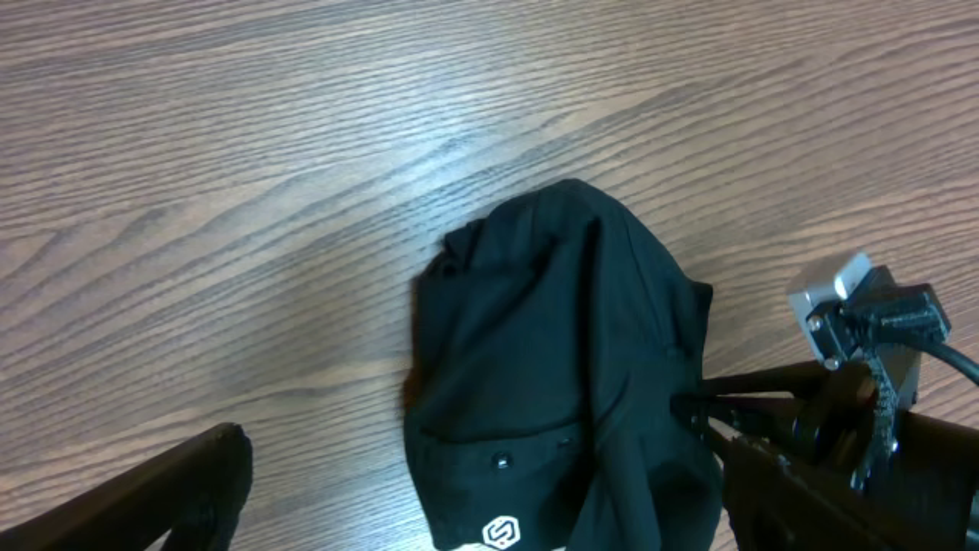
1. Compute the distance from the fingertips to the fabric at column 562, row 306.
That's about 18.5 cm.
